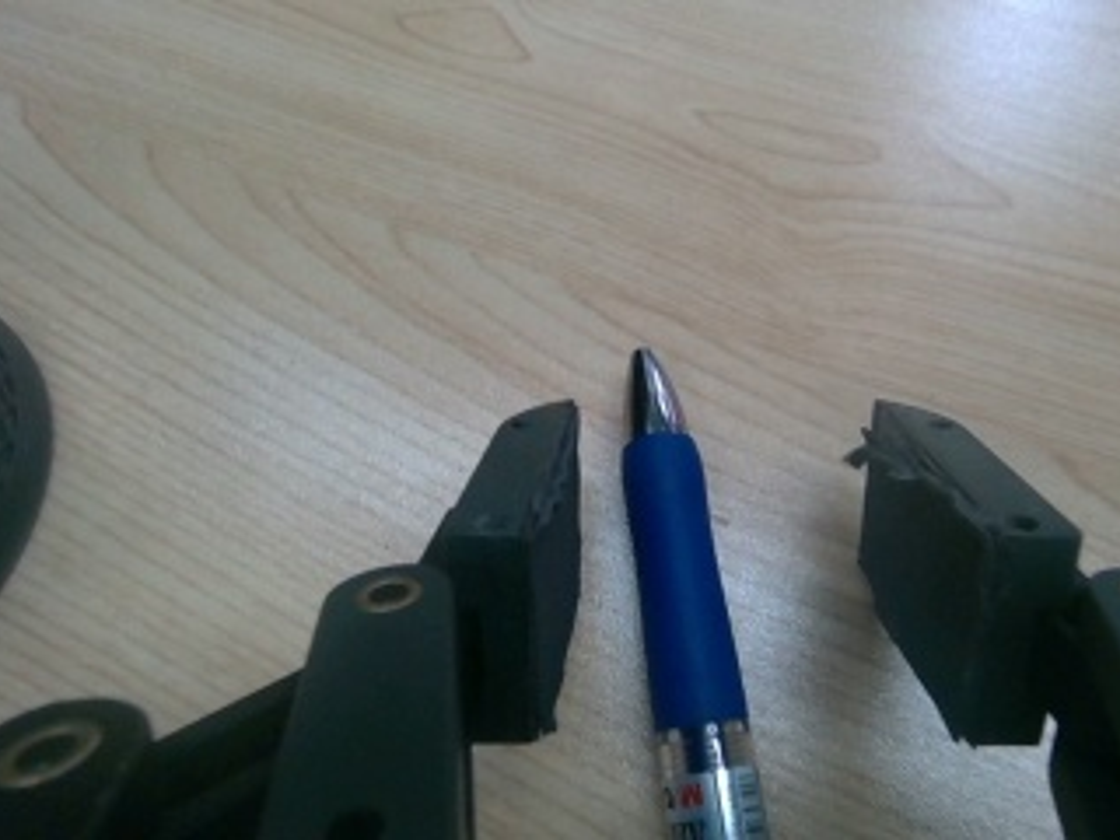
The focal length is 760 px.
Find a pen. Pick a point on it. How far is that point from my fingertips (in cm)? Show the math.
Where the fingertips would meet: pixel (719, 478), depth: about 11.2 cm
Pen: pixel (701, 708), depth: about 9.2 cm
Ahead = object depth - fingertip depth = 9.2 - 11.2 = -2.0 cm
Right of the fingertips: about -0.4 cm
Down from the fingertips: about 2.6 cm
Straight-line distance = sqrt(ahead^2 + right^2 + down^2) = sqrt((-2.0)^2 + (-0.4)^2 + 2.6^2) = 3.3 cm
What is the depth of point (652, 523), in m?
0.10
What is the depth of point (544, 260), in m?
0.13
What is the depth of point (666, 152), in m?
0.14
